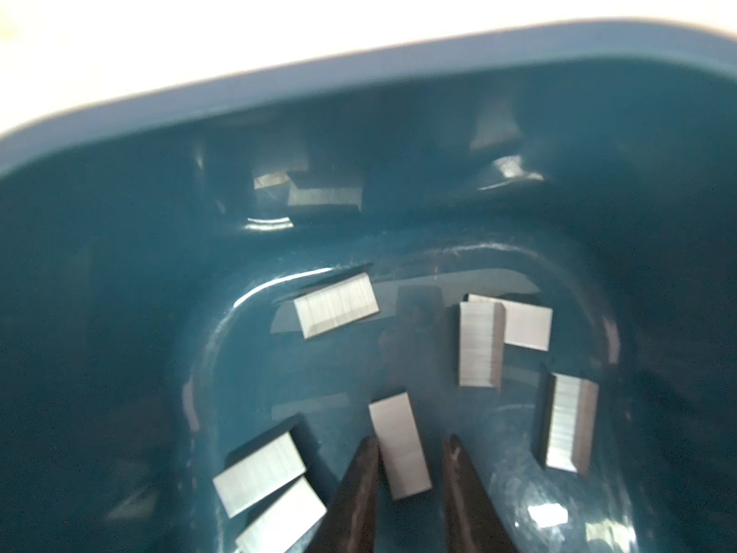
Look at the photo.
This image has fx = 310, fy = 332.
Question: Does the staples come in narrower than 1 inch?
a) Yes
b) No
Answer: a

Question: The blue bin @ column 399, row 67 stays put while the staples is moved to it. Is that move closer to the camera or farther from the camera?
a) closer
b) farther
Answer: a

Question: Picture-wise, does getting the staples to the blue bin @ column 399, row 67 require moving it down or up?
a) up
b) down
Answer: a

